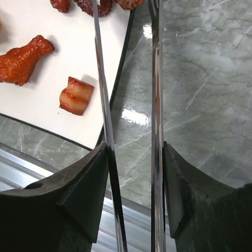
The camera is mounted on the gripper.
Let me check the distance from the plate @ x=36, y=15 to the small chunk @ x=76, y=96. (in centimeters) 10.3 cm
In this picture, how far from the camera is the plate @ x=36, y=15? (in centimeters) 22.2 cm
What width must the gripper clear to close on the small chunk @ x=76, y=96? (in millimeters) 28 mm
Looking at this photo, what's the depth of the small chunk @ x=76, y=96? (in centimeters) 20.2 cm
